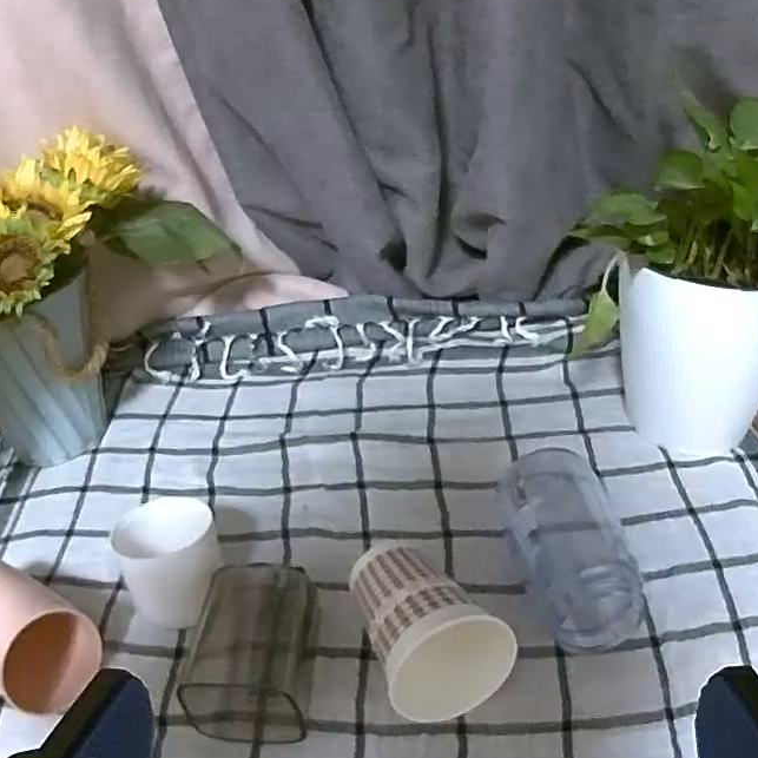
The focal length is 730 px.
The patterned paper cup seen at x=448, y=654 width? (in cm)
5.9
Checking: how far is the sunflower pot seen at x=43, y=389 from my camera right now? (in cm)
53.9
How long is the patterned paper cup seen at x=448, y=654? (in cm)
10.1
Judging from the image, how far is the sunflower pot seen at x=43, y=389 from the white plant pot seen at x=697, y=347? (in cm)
50.9
